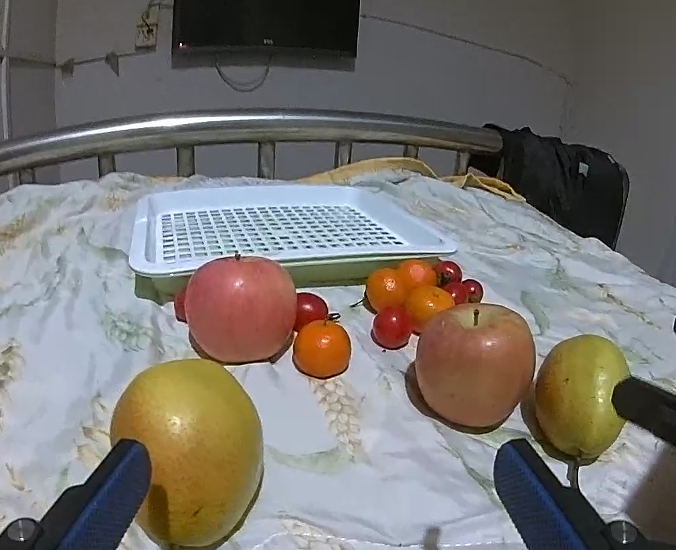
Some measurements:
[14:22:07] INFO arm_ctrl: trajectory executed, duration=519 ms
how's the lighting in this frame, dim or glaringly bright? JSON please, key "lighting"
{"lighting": "dim"}
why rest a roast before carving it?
Resting lets the juices settle back into the meat so less runs out when it's cut.
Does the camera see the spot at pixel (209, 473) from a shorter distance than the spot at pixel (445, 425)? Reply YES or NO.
YES.
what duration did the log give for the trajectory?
519 ms
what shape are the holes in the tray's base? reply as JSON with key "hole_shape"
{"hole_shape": "square"}
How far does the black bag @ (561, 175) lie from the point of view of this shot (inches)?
35.1
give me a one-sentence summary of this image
Apples, pears, small orange citrus fruits and cherry tomatoes sit on a patterned bed cover near a plastic basket tray, with gripper fingers in the foreground.
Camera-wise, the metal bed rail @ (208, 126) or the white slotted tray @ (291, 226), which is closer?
white slotted tray
